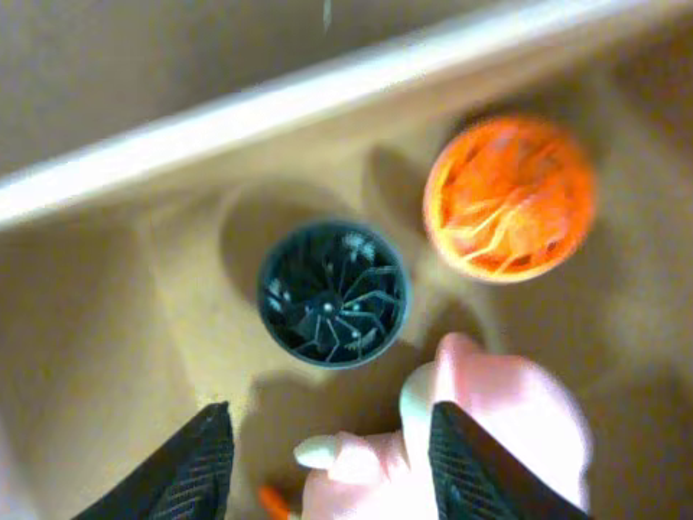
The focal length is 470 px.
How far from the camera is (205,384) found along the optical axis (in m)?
0.189

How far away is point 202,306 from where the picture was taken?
0.608 ft

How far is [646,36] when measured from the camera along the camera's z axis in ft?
0.529

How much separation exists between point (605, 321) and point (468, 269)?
0.064 metres

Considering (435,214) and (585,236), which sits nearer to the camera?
(435,214)

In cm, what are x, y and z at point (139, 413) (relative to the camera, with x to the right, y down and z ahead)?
(-8.7, 6.5, 19.4)

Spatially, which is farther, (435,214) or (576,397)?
(576,397)

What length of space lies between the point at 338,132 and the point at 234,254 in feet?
0.201

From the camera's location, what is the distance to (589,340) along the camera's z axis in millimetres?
177

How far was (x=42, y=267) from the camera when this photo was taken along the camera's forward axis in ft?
0.618

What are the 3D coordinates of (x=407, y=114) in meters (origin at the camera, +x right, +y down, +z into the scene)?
(0.022, -0.052, 0.170)

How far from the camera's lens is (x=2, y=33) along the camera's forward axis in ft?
0.580

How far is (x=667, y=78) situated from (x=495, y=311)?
0.325 ft

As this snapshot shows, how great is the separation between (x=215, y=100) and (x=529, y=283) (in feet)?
0.444

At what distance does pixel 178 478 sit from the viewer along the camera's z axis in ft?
0.211

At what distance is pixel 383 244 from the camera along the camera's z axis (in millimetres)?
157
